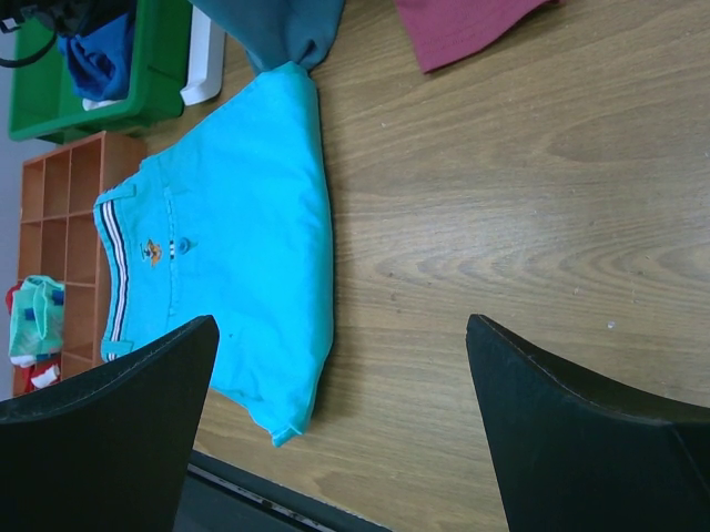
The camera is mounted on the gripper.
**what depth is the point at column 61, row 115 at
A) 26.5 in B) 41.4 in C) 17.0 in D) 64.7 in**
A) 26.5 in

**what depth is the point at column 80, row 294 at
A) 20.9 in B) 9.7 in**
A) 20.9 in

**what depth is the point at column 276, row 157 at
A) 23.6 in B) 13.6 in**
B) 13.6 in

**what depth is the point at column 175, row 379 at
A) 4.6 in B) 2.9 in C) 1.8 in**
A) 4.6 in

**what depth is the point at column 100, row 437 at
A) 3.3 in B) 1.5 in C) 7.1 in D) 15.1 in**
A) 3.3 in

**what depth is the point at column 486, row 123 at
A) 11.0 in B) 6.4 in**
A) 11.0 in

